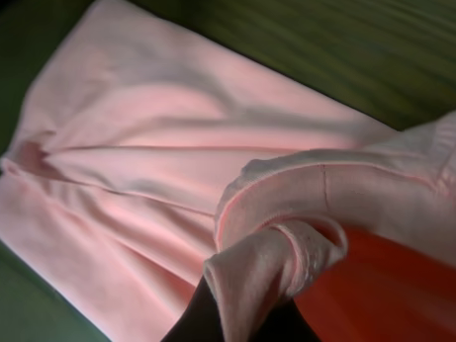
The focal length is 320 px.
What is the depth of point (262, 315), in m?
0.061
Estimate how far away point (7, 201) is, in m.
0.232
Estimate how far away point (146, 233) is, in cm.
19.6
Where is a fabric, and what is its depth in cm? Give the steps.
Position in the image: (154, 111)
Edges: (50, 282), (250, 61)
Size in pixels = sqrt((250 - 50)**2 + (282 - 61)**2) = 298 px
Actual size ~ 19.7 cm
Depth = focal length * actual size / size in pixels = 320 * 19.7 / 298 = 21.2 cm
